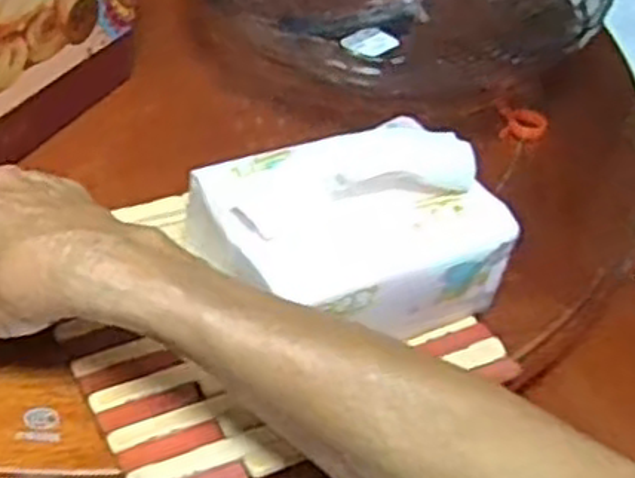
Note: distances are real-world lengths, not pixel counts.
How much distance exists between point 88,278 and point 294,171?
13.3 cm

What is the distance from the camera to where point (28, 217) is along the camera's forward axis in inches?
14.71

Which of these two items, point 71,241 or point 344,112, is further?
point 344,112

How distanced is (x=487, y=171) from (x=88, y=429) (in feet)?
1.027

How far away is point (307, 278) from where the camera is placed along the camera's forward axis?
429mm

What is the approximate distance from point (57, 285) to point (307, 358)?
101 millimetres

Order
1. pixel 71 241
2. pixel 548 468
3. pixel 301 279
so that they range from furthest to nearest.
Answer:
pixel 301 279
pixel 71 241
pixel 548 468

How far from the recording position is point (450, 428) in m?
0.334

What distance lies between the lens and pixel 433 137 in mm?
480

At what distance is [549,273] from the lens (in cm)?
56.3

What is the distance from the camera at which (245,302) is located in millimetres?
361

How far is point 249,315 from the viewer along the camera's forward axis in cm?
35.5

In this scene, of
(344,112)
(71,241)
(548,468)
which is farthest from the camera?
(344,112)

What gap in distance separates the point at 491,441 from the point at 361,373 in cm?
4.6

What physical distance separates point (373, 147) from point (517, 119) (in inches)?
7.60

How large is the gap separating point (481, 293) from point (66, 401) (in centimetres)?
20.7

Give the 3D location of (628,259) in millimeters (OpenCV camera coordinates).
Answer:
(180, 9, 602)

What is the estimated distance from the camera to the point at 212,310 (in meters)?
0.353

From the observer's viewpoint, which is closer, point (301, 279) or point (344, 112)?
point (301, 279)

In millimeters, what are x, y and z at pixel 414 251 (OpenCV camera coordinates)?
(43, 5, 453)

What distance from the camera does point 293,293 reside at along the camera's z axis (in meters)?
0.424

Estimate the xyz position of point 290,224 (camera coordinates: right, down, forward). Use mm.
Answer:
(-13, -7, 430)

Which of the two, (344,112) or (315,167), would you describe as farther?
(344,112)
